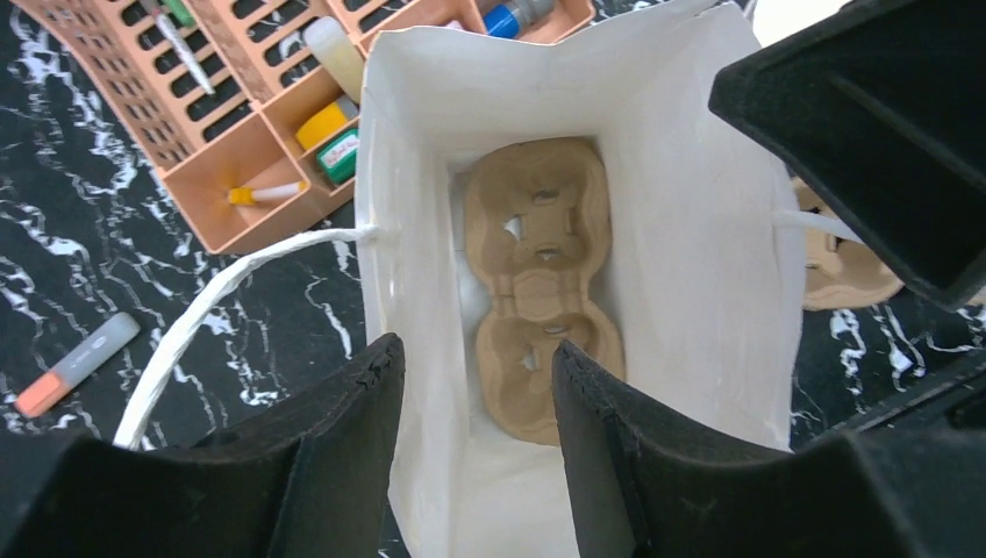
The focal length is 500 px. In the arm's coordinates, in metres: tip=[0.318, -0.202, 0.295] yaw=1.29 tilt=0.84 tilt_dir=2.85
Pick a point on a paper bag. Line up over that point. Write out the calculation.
Paper bag: pixel (470, 93)
Where the gripper would land: (477, 297)
Gap right in the image ≈ -0.003 m
Gap up in the image ≈ 0.092 m
Image right, in the arm's axes = (cos(yaw), sin(yaw)) = (cos(1.29), sin(1.29)) = (0.277, 0.961)
Image up, in the arm's axes = (-sin(yaw), cos(yaw)) = (-0.961, 0.277)
Move = gap right × image right + gap up × image up = -0.003 × (0.277, 0.961) + 0.092 × (-0.961, 0.277) = (-0.089, 0.023) m
Target = tip + move = (0.318, -0.202) + (-0.089, 0.023) = (0.229, -0.179) m
Distance to move = √((-0.089)² + 0.023²) = 0.092 m
Already lined up (within 0.02 m)? 0.092 ≥ 0.02, so no
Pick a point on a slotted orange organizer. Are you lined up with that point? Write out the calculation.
Slotted orange organizer: pixel (216, 142)
Where the gripper would land: (477, 297)
Gap right in the image ≈ -0.176 m
Gap up in the image ≈ 0.108 m
Image right, in the arm's axes = (cos(yaw), sin(yaw)) = (cos(1.29), sin(1.29)) = (0.277, 0.961)
Image up, in the arm's axes = (-sin(yaw), cos(yaw)) = (-0.961, 0.277)
Move = gap right × image right + gap up × image up = -0.176 × (0.277, 0.961) + 0.108 × (-0.961, 0.277) = (-0.153, -0.139) m
Target = tip + move = (0.318, -0.202) + (-0.153, -0.139) = (0.165, -0.341) m
Distance to move = √((-0.153)² + (-0.139)²) = 0.207 m
Lined up (within 0.02 m)? 0.207 ≥ 0.02, so no
